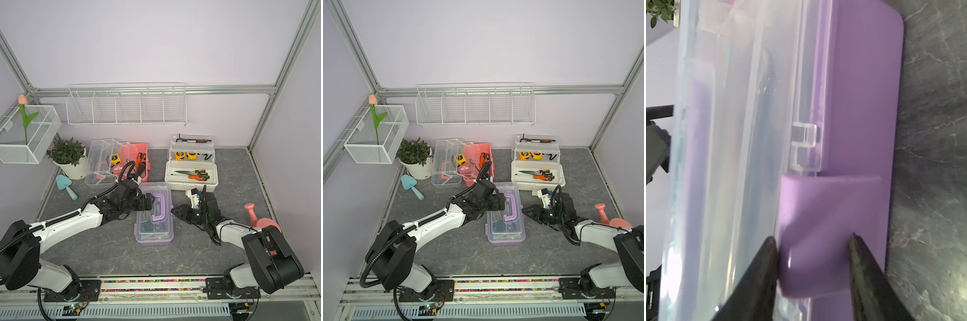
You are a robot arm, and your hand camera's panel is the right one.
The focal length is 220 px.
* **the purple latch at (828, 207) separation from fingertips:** 2.3 cm.
